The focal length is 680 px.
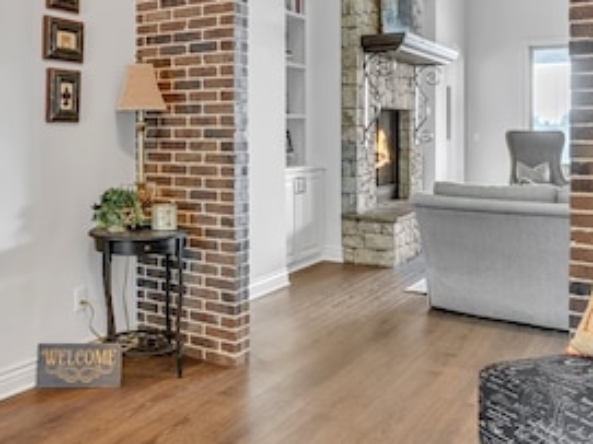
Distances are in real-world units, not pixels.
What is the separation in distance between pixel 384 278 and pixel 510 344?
1.72m

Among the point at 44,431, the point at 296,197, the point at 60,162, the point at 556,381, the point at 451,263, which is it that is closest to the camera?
the point at 556,381

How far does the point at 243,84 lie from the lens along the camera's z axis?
357 cm

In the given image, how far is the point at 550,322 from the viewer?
445 cm

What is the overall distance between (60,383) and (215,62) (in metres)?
1.76

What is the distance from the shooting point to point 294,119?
640 centimetres

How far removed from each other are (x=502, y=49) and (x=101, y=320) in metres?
8.04

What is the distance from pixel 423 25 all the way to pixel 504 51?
249 cm

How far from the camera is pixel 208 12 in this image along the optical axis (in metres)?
3.46

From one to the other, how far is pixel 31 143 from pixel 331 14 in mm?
3941

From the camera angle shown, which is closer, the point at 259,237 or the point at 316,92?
the point at 259,237

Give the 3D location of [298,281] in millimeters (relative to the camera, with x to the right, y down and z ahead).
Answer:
(-11, 461, 5692)

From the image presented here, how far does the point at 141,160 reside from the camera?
3723 mm

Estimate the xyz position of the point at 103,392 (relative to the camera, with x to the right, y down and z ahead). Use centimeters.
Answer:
(-90, 78, 318)

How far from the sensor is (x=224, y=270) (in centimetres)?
360

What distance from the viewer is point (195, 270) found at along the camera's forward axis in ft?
12.1

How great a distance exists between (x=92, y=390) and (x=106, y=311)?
0.55 metres

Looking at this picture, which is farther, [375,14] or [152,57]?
[375,14]

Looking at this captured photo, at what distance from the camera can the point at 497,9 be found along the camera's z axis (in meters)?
9.99

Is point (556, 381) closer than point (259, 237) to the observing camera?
Yes

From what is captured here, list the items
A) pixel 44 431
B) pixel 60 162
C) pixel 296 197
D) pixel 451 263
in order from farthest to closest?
pixel 296 197 > pixel 451 263 > pixel 60 162 > pixel 44 431

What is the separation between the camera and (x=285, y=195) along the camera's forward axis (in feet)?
18.7

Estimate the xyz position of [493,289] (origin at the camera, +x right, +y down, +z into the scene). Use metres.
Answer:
(1.21, 0.40, 4.59)
